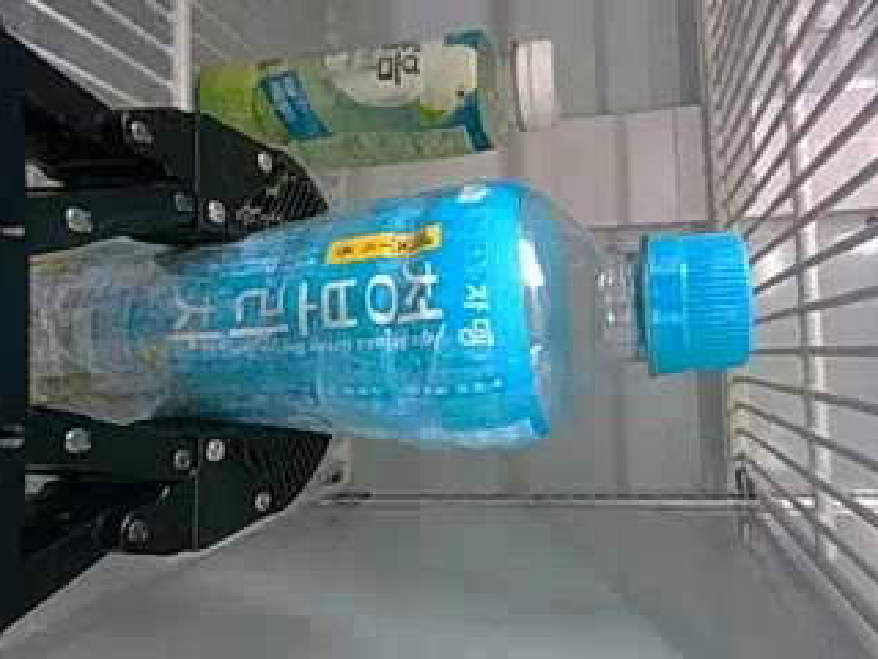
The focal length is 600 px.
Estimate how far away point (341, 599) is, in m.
0.246
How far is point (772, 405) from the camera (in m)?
0.400
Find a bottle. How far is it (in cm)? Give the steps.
Location: (407, 102)
Endpoints: (372, 50), (387, 164)
Span in the image = √((387 − 372)² + (164 − 50)²) = 115 px
True span ≈ 5.4 cm
Depth = focal length × true span ÷ span in the image = 600 × 5.4 ÷ 115 = 28.2 cm
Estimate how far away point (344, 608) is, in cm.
23.7
